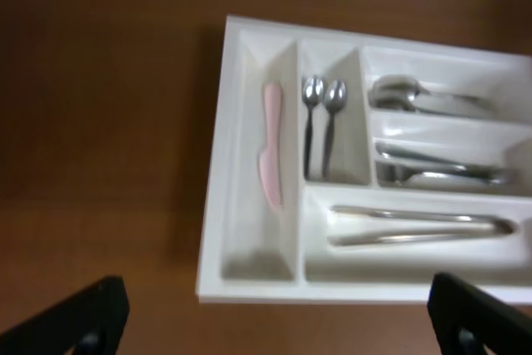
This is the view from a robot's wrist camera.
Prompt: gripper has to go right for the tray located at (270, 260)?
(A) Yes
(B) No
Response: (B) No

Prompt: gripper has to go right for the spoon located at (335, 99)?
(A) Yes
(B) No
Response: (A) Yes

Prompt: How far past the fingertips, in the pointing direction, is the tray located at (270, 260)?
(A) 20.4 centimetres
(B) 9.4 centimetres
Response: (A) 20.4 centimetres

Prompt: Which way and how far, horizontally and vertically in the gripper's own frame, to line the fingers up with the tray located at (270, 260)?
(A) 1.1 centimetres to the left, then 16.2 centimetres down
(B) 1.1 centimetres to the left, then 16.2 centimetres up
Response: (A) 1.1 centimetres to the left, then 16.2 centimetres down

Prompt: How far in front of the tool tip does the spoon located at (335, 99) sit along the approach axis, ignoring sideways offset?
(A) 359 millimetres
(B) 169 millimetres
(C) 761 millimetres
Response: (A) 359 millimetres

